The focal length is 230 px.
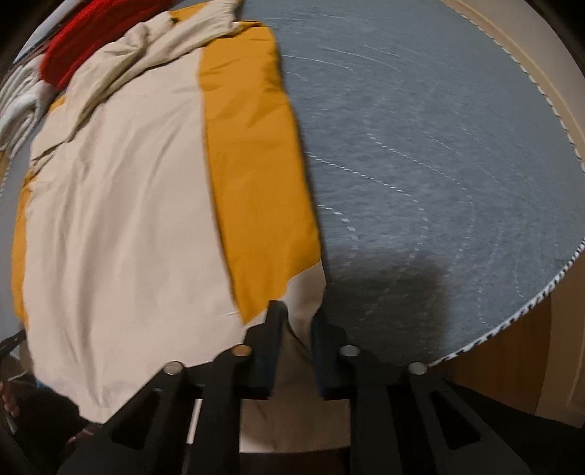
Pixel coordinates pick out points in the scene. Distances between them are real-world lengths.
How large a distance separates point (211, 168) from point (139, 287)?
9.8 cm

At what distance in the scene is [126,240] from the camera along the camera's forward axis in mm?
134

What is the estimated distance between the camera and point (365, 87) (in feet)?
0.508

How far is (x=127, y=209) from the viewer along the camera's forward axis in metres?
0.138

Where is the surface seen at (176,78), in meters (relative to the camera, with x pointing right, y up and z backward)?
(-0.127, 0.182, -0.167)

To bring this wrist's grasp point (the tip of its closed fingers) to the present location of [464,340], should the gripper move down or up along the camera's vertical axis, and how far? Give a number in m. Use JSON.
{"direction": "down", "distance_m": 0.031}

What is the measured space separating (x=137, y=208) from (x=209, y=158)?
0.067m

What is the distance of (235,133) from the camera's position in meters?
0.140

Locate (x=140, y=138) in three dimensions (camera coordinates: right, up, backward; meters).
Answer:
(-0.137, 0.097, -0.150)

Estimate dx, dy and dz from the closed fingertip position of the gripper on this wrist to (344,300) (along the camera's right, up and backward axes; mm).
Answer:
(29, 5, 0)

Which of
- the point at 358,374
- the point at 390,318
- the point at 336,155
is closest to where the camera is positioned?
the point at 358,374

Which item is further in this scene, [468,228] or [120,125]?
[120,125]

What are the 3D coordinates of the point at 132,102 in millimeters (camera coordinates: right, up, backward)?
(-185, 167, -169)

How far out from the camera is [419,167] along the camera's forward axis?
0.137 m

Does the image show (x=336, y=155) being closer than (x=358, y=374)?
No

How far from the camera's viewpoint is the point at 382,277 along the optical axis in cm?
12.8

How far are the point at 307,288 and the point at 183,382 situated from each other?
0.248 ft

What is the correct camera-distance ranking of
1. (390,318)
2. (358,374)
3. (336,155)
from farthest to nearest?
(336,155), (390,318), (358,374)

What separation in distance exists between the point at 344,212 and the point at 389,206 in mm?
30

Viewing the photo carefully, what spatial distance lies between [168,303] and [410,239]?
162 mm

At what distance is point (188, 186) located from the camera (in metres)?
0.137

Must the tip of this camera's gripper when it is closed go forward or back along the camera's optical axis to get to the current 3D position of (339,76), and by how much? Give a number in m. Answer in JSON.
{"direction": "forward", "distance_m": 0.031}

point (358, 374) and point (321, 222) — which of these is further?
point (321, 222)

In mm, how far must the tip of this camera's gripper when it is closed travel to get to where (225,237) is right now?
61

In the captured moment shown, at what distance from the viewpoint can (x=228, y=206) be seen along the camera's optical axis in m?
0.135

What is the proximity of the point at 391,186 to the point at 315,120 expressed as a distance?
0.248 ft

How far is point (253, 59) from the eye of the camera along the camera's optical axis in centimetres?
15.2
